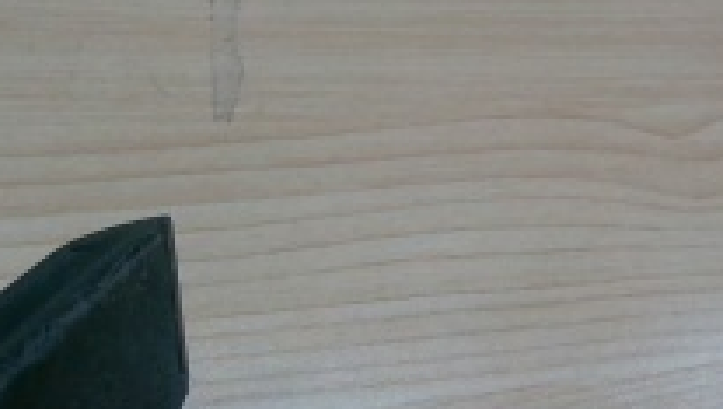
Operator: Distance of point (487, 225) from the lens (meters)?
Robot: 0.177 meters.
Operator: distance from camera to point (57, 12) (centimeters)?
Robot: 24.6 centimeters.
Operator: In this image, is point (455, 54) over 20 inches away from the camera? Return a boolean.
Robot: False
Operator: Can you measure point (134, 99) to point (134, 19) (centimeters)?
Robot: 4.3 centimeters.
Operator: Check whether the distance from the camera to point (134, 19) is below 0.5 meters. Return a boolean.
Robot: True
